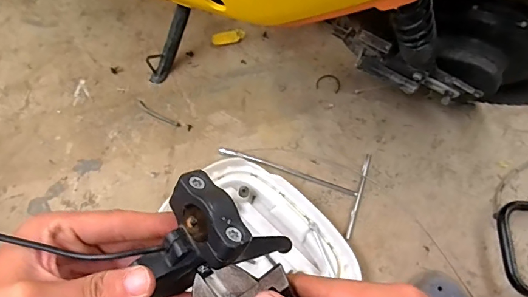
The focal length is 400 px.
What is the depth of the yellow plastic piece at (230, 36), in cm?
87.5
